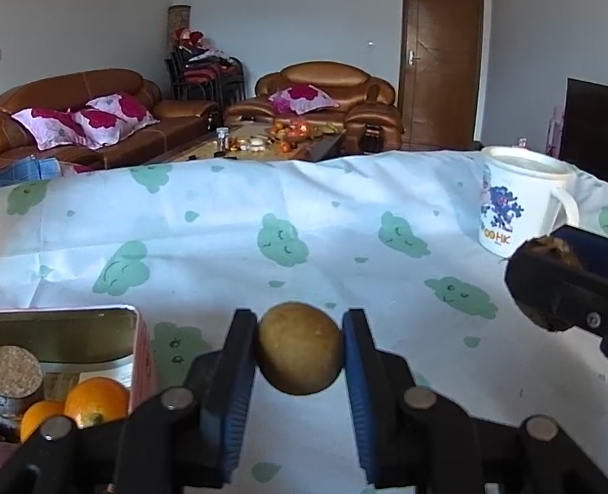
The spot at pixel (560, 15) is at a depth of 193.0 cm.
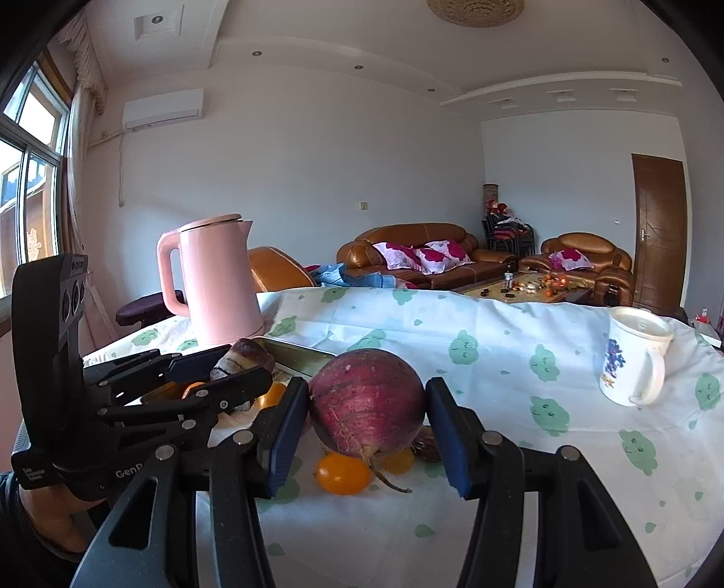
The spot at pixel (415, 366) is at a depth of 35.7 cm.
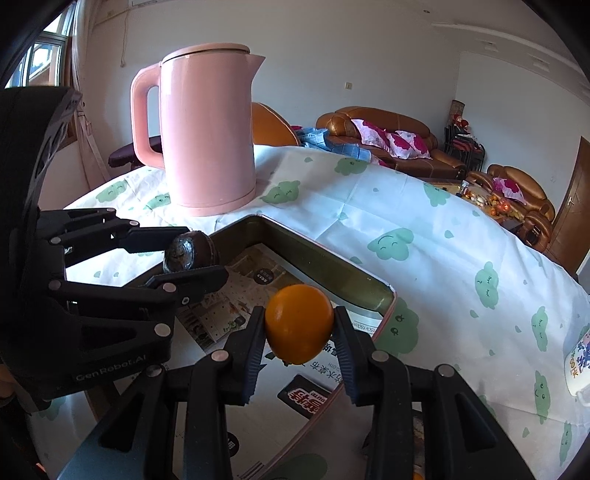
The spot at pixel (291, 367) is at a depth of 14.5 cm.
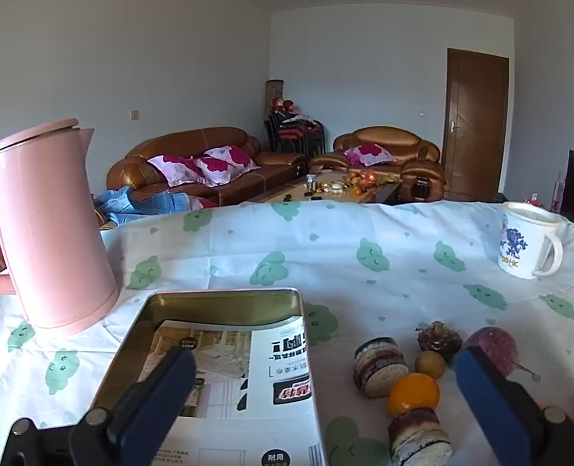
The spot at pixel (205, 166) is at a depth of 268.4 cm.
